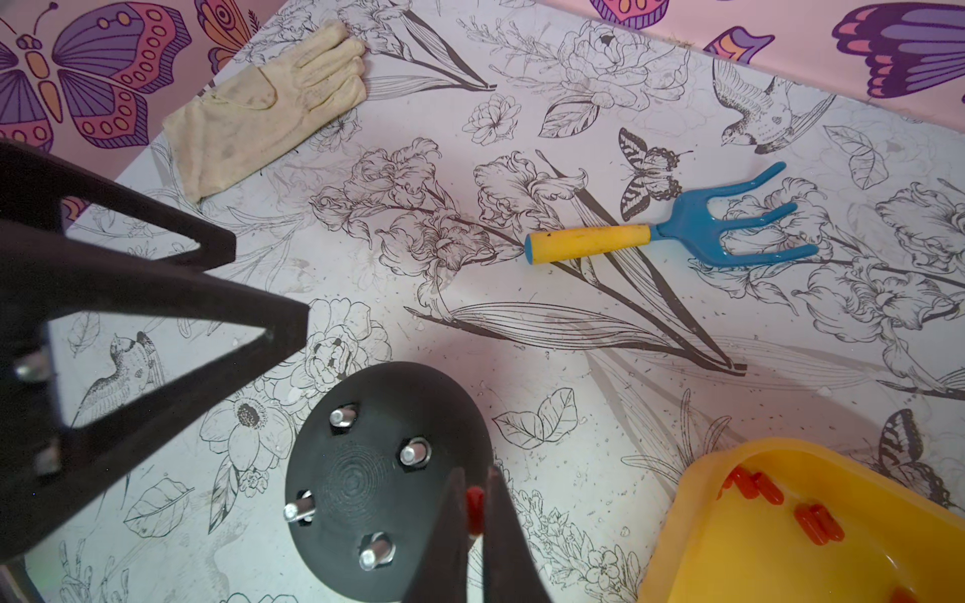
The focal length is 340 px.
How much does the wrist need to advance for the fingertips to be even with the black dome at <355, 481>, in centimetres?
about 3.8 centimetres
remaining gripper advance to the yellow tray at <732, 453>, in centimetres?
about 7.0 centimetres
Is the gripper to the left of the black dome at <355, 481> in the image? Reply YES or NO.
NO
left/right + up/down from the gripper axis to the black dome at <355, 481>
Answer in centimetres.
left 5.4 centimetres, down 4.9 centimetres
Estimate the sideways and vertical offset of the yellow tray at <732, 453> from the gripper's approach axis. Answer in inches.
right 5.6 inches, down 2.7 inches
